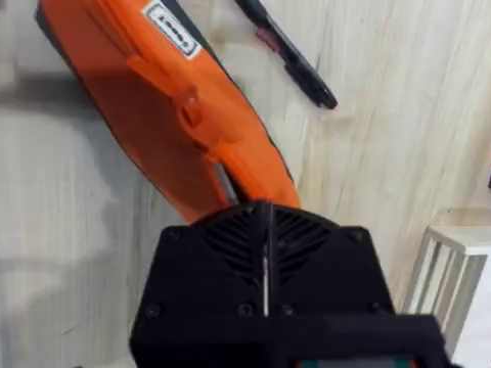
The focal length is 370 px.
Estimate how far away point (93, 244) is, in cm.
28.3
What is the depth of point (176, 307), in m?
0.134
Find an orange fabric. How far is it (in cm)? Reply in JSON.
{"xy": [181, 118], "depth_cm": 17.9}
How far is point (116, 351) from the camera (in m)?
0.317
